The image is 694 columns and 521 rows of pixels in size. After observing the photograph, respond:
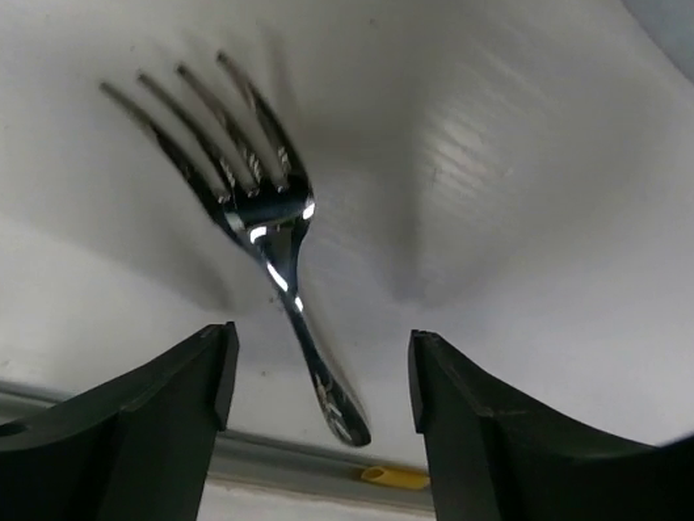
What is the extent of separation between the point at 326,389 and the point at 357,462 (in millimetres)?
85

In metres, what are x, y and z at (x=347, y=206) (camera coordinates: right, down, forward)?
(0.000, -0.013, 0.127)

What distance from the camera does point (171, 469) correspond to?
10.0 centimetres

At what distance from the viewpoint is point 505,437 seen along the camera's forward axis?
0.072m

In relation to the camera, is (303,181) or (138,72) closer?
(138,72)

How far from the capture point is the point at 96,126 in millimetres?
106

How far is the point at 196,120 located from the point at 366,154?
37 millimetres

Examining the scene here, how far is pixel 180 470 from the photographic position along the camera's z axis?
0.105m

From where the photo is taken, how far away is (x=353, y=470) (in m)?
0.260

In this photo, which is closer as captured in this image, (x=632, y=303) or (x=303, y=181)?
(x=303, y=181)

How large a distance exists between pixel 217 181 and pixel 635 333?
148 mm

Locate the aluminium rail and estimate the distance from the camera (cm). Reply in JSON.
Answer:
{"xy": [285, 463], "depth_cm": 24.6}

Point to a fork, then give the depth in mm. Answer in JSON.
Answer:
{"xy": [268, 244], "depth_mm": 130}

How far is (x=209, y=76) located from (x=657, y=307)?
15.2cm

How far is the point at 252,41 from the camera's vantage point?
3.75 inches

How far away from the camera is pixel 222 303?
151 mm

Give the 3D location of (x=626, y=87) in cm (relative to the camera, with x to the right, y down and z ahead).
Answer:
(5.7, -3.5, 10.7)

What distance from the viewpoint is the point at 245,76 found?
10.0 centimetres

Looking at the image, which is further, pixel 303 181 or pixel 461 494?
pixel 303 181
